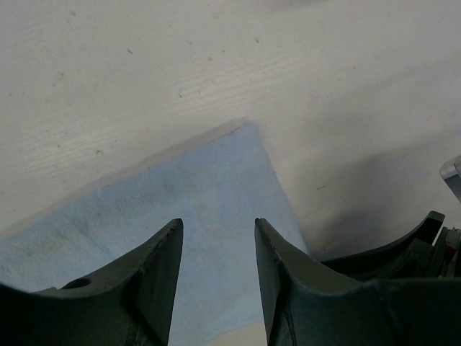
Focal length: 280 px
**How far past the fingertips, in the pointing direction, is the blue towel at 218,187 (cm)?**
8.7 centimetres

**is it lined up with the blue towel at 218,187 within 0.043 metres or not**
No

